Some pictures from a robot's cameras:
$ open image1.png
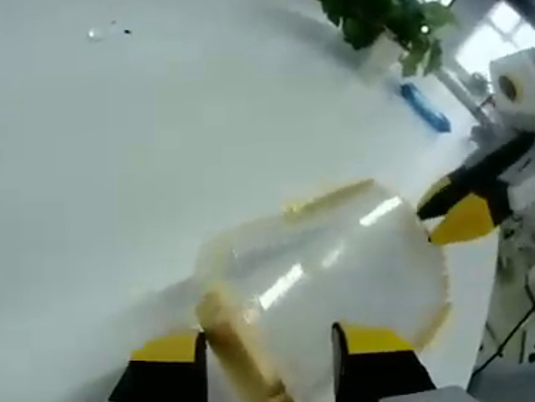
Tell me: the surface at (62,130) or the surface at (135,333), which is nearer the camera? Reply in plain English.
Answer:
Between the surface at (62,130) and the surface at (135,333), the one that comes first in depth is the surface at (135,333).
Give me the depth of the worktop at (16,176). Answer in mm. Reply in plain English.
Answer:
The camera sees the worktop at (16,176) at a depth of 159 mm.
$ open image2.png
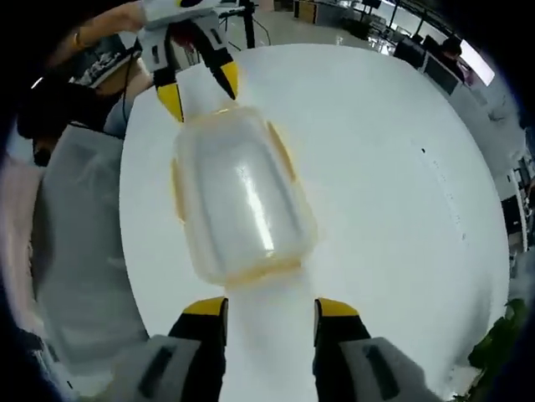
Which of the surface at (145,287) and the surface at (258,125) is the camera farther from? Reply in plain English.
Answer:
Of the pair the surface at (145,287) and the surface at (258,125), the one farther out is the surface at (258,125).
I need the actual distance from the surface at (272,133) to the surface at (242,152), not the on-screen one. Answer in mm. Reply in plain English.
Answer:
As the crow flies, the surface at (272,133) to the surface at (242,152) is 56 mm.
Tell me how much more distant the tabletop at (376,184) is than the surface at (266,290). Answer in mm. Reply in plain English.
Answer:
The extra depth of the tabletop at (376,184) over the surface at (266,290) is 31 mm.
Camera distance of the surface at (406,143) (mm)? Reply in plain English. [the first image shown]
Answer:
The camera is separated from the surface at (406,143) by 525 mm.
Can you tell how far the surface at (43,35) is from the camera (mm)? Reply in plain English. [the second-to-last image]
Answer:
Along the camera's viewing axis, the surface at (43,35) is 244 mm out.
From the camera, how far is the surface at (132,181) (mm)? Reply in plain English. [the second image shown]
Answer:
The range from the camera to the surface at (132,181) is 240 mm.
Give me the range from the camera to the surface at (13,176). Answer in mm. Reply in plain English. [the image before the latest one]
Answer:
The distance between the camera and the surface at (13,176) comes out to 158 mm.
